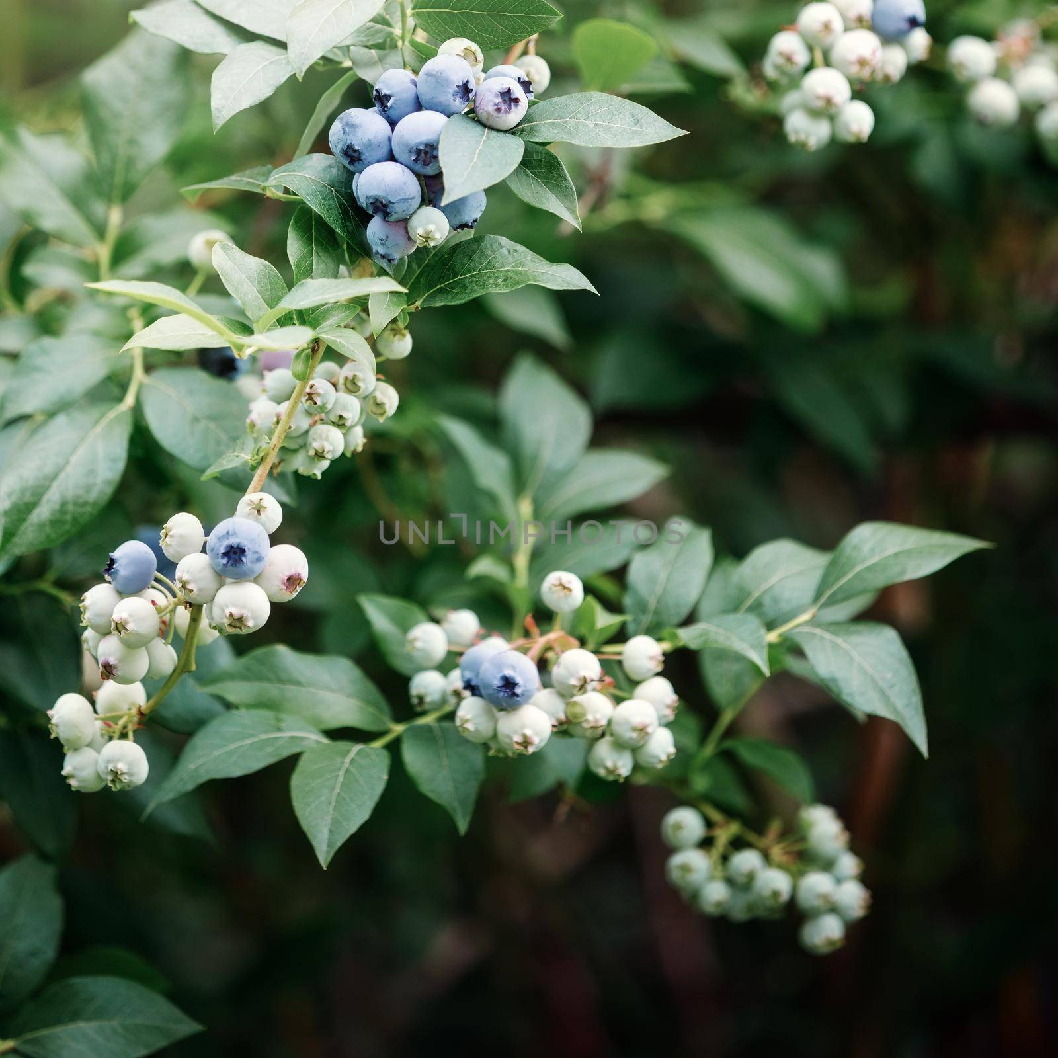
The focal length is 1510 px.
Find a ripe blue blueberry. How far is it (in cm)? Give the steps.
Position in the image: (238, 548)
Edges: (231, 518), (244, 580)
Apparent size = sqrt((244 - 231)**2 + (580 - 518)**2) = 63 px
Real size ~ 1.3 cm
Depth = focal length * real size / apparent size = 1510 * 1.3 / 63 = 31.2 cm
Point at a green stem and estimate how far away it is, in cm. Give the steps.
Position in the image: (412, 723)
Edges: (368, 745), (454, 706)
Apparent size = sqrt((454 - 368)**2 + (745 - 706)**2) = 94 px
Real size ~ 2.3 cm
Depth = focal length * real size / apparent size = 1510 * 2.3 / 94 = 36.9 cm
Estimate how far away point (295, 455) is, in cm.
32.9
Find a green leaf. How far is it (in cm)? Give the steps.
Position in the image: (304, 688)
Edges: (217, 673), (389, 707)
Apparent size = sqrt((389 - 217)**2 + (707 - 673)**2) = 175 px
Real size ~ 4.2 cm
Depth = focal length * real size / apparent size = 1510 * 4.2 / 175 = 36.2 cm
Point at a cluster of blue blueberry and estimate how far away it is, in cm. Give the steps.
Position in the image: (153, 621)
Edges: (63, 773), (272, 496)
Apparent size = sqrt((272 - 63)**2 + (773 - 496)**2) = 347 px
Real size ~ 7.2 cm
Depth = focal length * real size / apparent size = 1510 * 7.2 / 347 = 31.3 cm
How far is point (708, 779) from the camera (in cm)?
39.2
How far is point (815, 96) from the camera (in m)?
0.395
